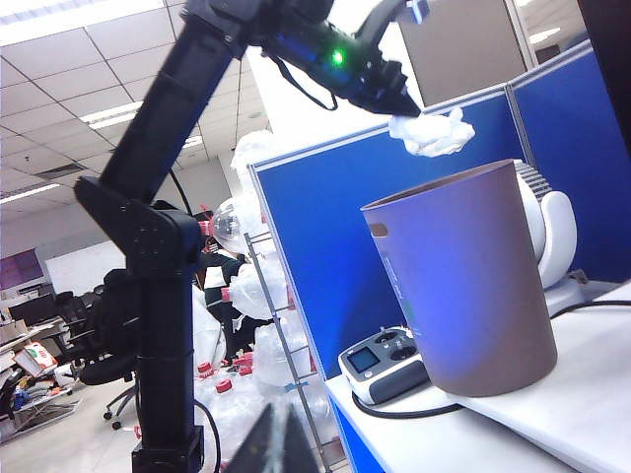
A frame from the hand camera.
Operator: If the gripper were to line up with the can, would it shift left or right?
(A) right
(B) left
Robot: A
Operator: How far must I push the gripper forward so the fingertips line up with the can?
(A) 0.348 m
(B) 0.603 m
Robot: A
